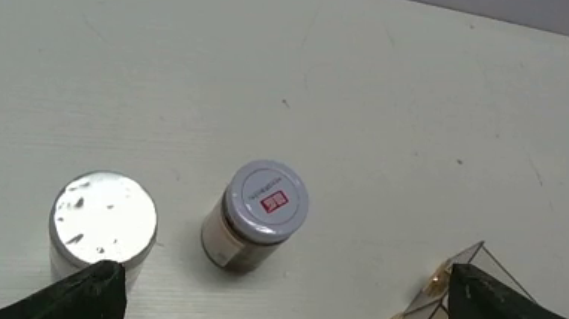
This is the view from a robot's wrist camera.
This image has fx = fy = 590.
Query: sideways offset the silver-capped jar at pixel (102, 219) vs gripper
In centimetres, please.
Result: 10.9 cm to the left.
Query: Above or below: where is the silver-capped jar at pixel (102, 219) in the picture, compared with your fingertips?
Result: Above.
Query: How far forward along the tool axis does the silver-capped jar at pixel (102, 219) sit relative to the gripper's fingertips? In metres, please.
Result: 0.120 m.
